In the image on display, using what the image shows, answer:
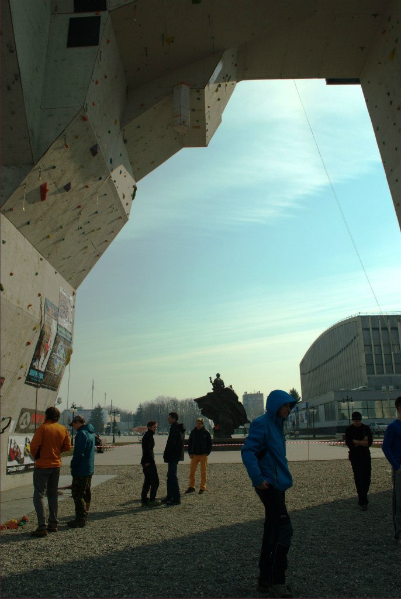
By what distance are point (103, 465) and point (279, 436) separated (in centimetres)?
1370

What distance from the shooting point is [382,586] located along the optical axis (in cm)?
409

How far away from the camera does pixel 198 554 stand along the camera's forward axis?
17.0 ft

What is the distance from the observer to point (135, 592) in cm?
403

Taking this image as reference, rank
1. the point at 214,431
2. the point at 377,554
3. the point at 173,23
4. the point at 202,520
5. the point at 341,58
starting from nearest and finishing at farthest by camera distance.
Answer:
1. the point at 377,554
2. the point at 202,520
3. the point at 173,23
4. the point at 341,58
5. the point at 214,431

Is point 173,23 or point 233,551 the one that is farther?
point 173,23

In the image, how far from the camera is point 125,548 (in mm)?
5508

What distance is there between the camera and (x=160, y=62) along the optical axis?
959 centimetres

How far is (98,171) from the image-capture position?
9.09 meters

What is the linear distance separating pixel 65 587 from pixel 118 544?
159 centimetres

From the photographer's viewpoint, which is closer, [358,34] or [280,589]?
[280,589]

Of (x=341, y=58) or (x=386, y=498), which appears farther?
(x=341, y=58)

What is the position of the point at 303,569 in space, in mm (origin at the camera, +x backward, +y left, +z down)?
(-4633, -1048, 2756)

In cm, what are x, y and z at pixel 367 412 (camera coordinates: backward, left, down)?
(-6238, -2304, 1556)

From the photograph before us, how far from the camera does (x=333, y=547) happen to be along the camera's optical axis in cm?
545

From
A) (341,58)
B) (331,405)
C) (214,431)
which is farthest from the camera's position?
(331,405)

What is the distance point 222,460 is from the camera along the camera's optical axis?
17.1m

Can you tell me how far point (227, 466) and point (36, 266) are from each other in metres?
9.49

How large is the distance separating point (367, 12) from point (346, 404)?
60930 mm

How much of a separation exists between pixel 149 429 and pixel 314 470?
692 centimetres

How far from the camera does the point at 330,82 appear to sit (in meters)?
11.5

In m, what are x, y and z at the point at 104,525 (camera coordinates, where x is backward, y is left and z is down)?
(-6.84, 1.45, 3.41)

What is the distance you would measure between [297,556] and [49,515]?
348 cm
